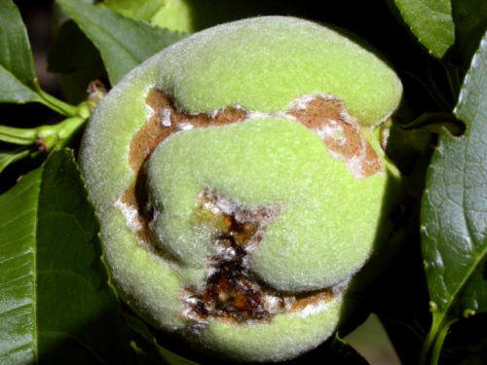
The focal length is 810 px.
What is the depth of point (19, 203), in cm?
12.0
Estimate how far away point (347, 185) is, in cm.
10.0
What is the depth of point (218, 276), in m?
0.104
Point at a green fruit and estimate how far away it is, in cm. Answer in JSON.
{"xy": [243, 183], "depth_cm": 9.8}
